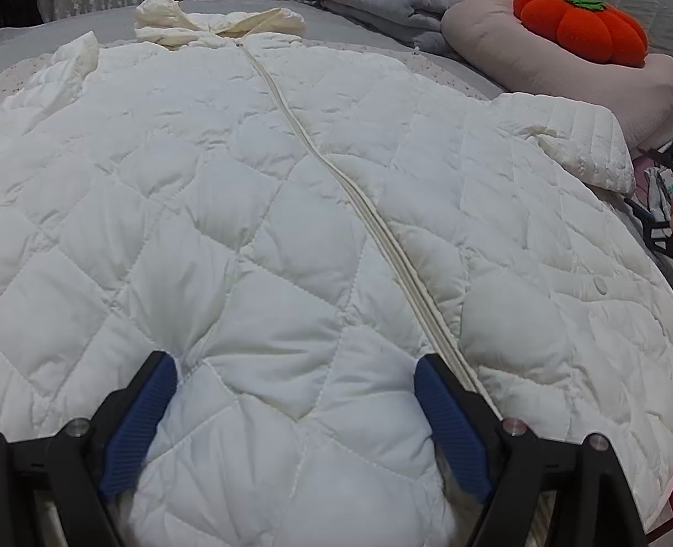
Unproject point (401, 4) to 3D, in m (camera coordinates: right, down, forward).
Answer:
(0.190, -0.675, 0.662)

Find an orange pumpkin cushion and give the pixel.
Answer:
(579,24)

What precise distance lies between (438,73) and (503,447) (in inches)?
24.29

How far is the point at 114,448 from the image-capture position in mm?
57

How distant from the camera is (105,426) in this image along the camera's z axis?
2.38 inches

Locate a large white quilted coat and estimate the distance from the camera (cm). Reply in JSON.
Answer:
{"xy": [253, 228], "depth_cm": 12.8}

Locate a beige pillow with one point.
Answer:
(557, 63)

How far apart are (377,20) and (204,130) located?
0.91 metres

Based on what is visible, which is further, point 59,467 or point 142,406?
point 142,406

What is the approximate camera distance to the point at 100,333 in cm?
9.2

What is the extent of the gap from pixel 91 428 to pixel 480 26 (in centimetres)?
91.3

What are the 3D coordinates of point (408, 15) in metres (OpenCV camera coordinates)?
(0.205, -0.643, 0.673)

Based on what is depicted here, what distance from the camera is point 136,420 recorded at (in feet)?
0.23

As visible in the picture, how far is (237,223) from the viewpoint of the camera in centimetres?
12.8

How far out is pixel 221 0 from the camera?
0.94m

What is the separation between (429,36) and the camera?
0.70 metres

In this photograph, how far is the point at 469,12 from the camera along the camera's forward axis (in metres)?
0.62

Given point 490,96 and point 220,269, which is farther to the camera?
point 490,96

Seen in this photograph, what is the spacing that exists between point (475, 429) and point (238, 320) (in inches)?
3.01

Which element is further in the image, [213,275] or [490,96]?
[490,96]
